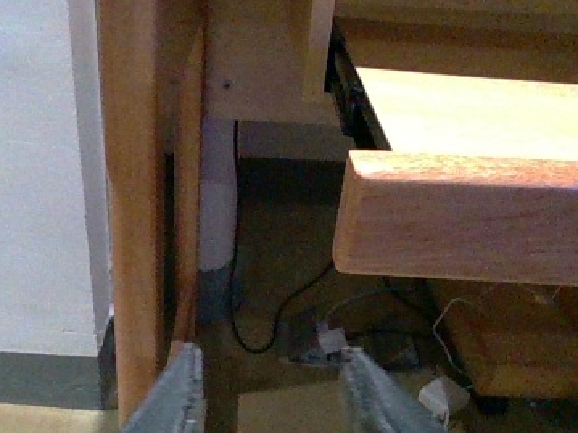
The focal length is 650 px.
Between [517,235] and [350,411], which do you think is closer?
[350,411]

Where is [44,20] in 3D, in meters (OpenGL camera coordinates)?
(-0.272, 0.219, -0.693)

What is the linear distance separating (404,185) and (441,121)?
10.4 cm

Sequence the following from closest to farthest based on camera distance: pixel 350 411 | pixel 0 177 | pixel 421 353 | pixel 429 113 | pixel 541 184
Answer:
pixel 350 411 → pixel 541 184 → pixel 429 113 → pixel 0 177 → pixel 421 353

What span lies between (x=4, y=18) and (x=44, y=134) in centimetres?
14.1

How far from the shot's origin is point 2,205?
804 millimetres

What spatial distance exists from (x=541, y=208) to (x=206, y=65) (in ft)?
2.446

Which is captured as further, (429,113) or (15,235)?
(15,235)

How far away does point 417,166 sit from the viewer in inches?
10.10

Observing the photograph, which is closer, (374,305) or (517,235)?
(517,235)

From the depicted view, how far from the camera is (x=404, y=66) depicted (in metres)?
0.414

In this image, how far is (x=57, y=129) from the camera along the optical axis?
2.481ft

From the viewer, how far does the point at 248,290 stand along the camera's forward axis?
1.310m

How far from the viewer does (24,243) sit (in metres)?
0.834

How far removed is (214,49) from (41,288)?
16.68 inches

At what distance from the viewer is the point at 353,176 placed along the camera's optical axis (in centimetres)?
25.4

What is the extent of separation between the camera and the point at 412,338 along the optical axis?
121.0cm

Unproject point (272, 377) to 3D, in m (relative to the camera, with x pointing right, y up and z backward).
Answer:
(-0.029, -0.276, -1.098)

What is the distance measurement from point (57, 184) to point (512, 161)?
651 millimetres

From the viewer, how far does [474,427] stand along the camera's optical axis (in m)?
1.037

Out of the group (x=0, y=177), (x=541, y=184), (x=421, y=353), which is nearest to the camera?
(x=541, y=184)

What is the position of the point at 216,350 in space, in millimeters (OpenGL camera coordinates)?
(-131, -240, -1140)

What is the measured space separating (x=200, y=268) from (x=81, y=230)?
0.332m
